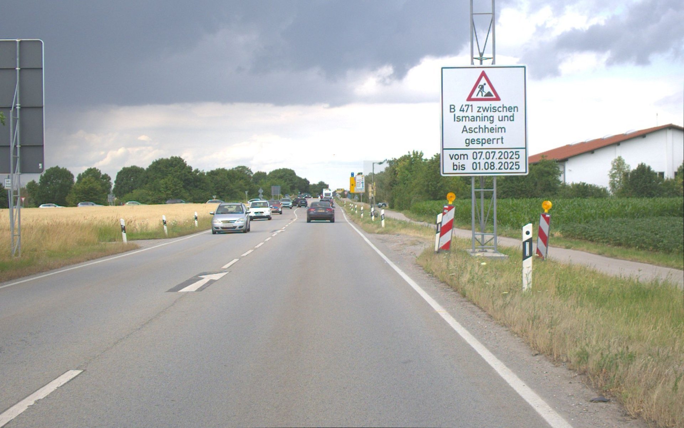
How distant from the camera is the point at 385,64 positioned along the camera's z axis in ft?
90.9

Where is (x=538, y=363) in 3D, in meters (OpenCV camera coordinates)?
(1.80, 1.38, 11.06)

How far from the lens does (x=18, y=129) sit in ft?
105

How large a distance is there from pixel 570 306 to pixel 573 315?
3.56 feet

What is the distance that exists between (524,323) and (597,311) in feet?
2.78

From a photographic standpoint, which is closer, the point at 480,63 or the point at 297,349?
the point at 297,349

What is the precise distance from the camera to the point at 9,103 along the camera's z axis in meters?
32.0

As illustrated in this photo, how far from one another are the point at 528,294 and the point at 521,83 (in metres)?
12.7

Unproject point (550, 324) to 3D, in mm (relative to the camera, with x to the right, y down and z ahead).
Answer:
(2206, 1193, 12790)

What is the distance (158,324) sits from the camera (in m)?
14.3

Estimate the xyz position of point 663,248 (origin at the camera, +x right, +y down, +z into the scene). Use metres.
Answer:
(9.33, 1.12, 35.21)

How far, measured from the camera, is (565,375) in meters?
10.4

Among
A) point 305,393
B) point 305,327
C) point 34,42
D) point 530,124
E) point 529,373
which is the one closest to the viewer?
point 305,393

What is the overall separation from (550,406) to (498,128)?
63.6ft

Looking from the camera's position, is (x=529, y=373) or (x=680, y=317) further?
(x=680, y=317)

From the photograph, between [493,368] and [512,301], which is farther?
[512,301]

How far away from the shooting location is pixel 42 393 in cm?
924

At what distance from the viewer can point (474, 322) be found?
48.1 feet

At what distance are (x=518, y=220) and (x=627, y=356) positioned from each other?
2027 inches

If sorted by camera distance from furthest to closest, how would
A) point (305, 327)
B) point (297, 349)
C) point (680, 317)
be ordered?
point (305, 327)
point (680, 317)
point (297, 349)

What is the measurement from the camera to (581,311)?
43.7 ft

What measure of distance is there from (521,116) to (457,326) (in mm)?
14263

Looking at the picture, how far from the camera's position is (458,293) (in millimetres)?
18952
